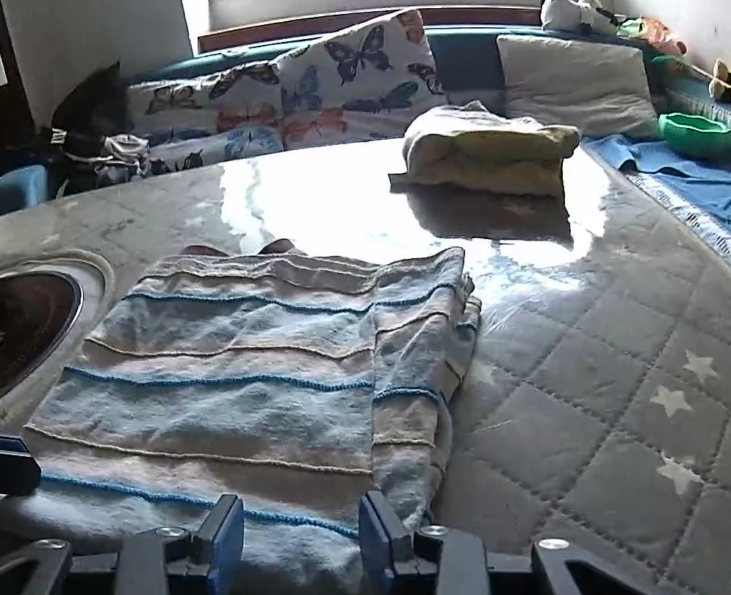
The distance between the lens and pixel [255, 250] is 0.402 m.
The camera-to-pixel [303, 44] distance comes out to 1.877 m.
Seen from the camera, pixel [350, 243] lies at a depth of 0.394 m.
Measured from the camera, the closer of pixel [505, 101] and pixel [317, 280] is pixel [317, 280].
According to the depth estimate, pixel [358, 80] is 1.837 m from the camera.
